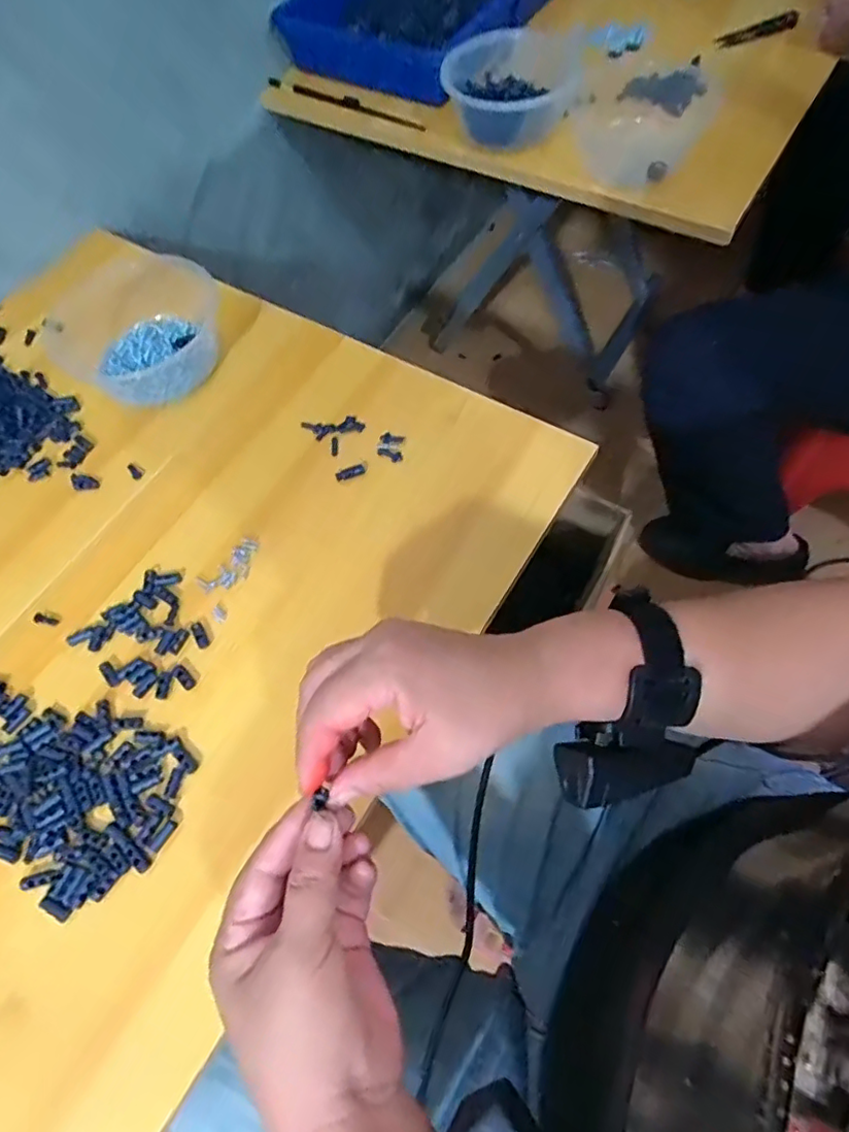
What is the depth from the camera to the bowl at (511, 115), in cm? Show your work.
Opposite edges: (439, 79), (581, 79)
Physical span parallel to the image plane ≈ 14.3 cm
Span in pixels = 581 - 439 = 142 px
Focal length ≈ 590 px
Distance from the camera = focal length · physical span / span in pixels = 590 · 14.3 / 142 = 59.4 cm
